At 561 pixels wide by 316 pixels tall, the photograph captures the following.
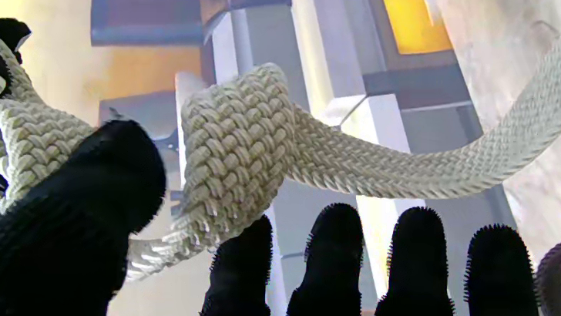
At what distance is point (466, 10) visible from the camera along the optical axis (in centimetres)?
43.4

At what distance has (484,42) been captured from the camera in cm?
41.0

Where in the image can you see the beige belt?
(235, 149)

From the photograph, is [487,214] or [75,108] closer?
[487,214]

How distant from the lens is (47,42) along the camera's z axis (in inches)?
21.22

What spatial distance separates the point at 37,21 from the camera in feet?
1.822

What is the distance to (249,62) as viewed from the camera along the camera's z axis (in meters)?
0.505

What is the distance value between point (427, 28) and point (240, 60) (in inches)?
9.10

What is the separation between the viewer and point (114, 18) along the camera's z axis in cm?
54.6

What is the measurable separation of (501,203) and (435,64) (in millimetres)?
178

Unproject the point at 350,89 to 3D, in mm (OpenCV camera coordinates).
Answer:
(81, -78, 484)

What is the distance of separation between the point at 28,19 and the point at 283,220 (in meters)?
0.424

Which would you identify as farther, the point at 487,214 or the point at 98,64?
the point at 98,64

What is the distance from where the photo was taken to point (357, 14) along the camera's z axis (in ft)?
1.716

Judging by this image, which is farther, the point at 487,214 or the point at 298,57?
the point at 298,57

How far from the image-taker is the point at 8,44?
0.680 ft

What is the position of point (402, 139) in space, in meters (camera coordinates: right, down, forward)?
(0.135, -0.020, 0.459)

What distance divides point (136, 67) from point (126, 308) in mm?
274
